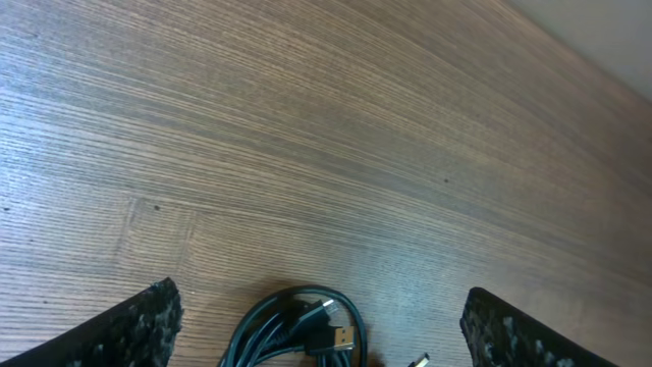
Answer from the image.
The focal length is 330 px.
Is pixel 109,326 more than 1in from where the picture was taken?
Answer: yep
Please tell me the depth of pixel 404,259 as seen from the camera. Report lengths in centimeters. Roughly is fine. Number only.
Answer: 28
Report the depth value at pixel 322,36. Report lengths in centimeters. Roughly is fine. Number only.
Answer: 26
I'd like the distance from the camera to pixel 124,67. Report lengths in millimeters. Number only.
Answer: 204
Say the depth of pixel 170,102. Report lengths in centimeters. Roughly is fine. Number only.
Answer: 21
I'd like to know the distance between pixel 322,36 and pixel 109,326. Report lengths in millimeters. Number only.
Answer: 246
